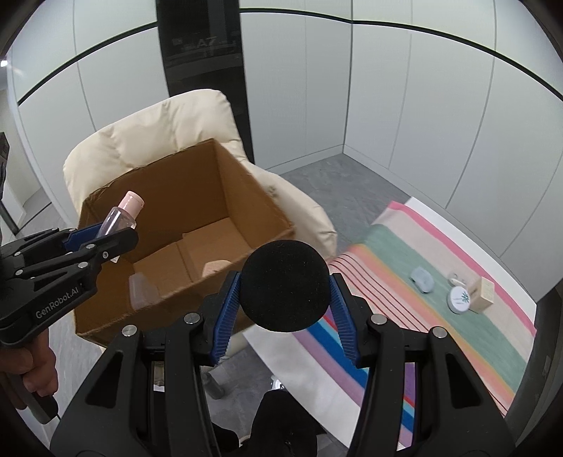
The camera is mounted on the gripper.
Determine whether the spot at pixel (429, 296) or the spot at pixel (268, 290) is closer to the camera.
The spot at pixel (268, 290)
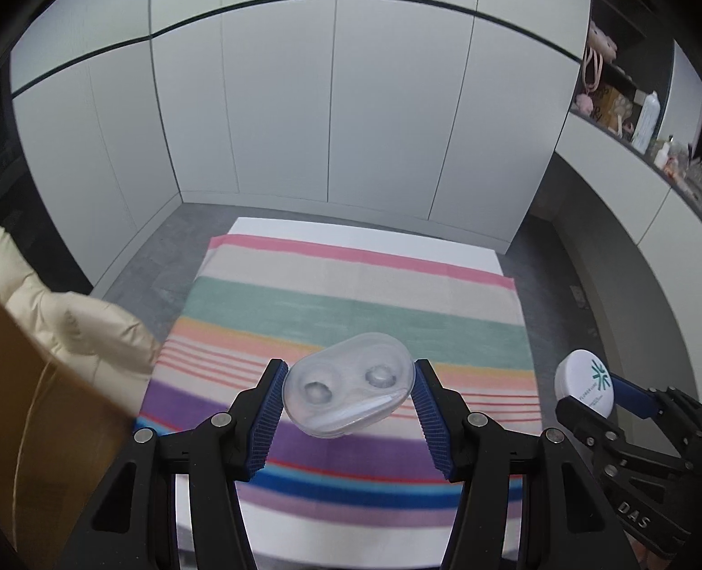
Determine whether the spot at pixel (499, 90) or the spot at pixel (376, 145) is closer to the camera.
The spot at pixel (499, 90)
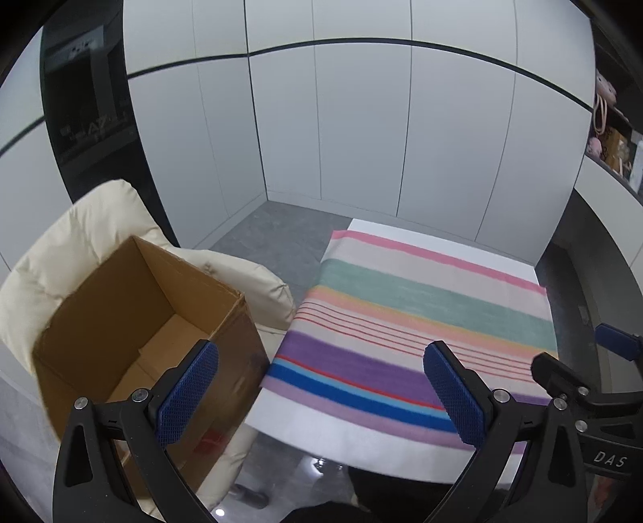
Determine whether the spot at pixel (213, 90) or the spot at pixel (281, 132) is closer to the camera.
The spot at pixel (213, 90)
